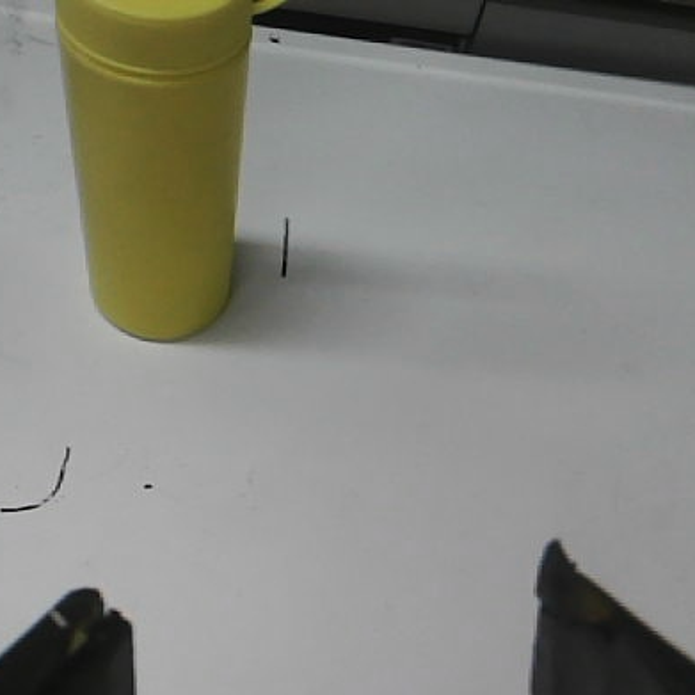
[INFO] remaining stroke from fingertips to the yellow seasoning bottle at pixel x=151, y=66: 19.1 cm
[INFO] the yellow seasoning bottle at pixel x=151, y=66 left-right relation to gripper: Left
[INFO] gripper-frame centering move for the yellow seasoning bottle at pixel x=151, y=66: Left: 5.3 cm / up: 7.4 cm
